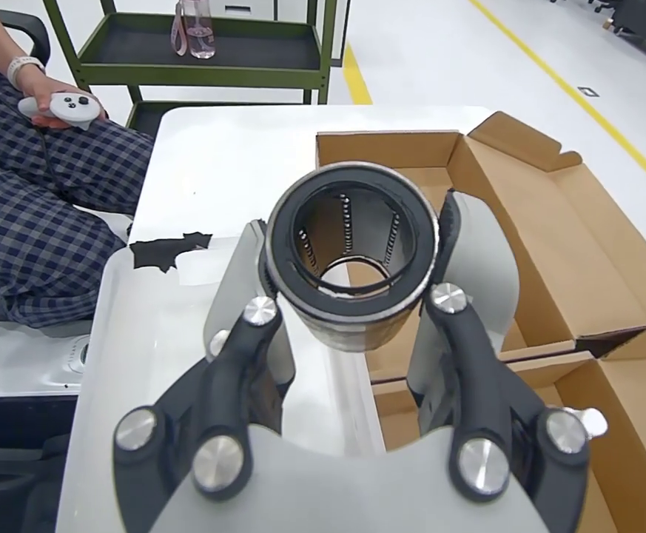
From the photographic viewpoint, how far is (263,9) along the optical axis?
5.734 ft

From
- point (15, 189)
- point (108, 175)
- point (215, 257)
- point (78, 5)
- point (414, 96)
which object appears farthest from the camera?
point (78, 5)

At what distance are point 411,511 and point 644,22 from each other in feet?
14.226

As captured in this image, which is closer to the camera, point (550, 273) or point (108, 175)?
point (550, 273)

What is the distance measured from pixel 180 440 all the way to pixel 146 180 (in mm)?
503

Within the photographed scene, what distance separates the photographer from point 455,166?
50.3cm

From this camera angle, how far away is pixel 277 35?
1.140 m

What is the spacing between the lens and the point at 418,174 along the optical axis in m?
0.518

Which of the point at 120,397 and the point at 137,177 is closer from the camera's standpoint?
the point at 120,397

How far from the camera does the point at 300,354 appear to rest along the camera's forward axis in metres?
0.375

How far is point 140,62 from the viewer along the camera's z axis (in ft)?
3.243

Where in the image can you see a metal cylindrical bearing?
[353,260]

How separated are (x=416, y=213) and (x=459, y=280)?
2.5cm

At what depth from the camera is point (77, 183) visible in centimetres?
62.9

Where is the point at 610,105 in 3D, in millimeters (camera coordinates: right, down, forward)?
(1869, -1033, 1946)

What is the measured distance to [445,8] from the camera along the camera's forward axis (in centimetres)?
257.2

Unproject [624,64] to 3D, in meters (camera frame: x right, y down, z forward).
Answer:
(2.485, -1.646, 2.383)

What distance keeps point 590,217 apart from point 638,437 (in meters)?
0.353
